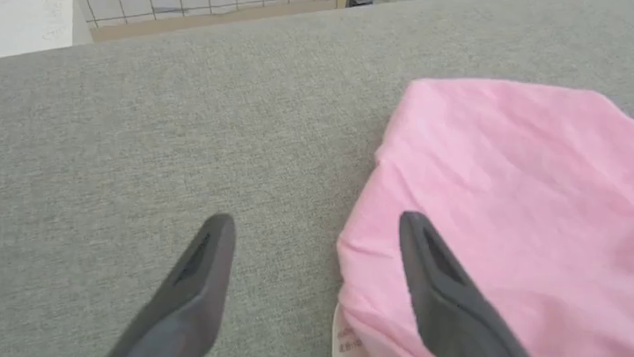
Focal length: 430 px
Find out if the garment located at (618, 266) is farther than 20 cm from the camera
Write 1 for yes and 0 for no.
0
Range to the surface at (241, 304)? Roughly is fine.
16 cm
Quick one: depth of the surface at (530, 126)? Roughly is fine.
19 cm
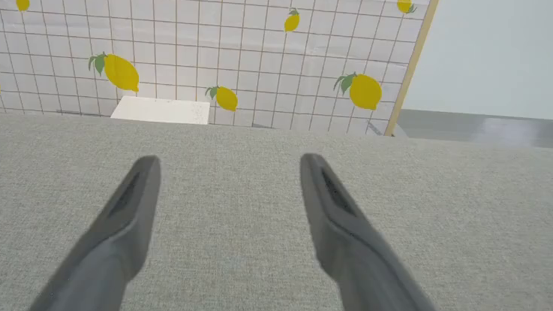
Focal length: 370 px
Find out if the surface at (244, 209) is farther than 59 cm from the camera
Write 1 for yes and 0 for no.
0
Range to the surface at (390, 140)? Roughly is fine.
42 cm
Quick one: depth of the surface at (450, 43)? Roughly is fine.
105 cm
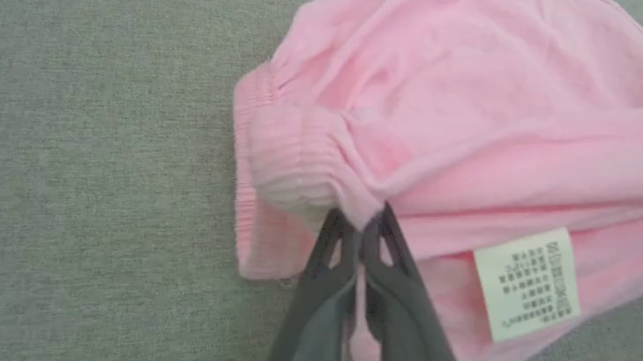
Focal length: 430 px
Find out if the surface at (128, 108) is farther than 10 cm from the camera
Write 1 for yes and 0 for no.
1
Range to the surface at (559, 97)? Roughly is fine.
25 cm
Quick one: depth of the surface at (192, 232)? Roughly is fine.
18 cm
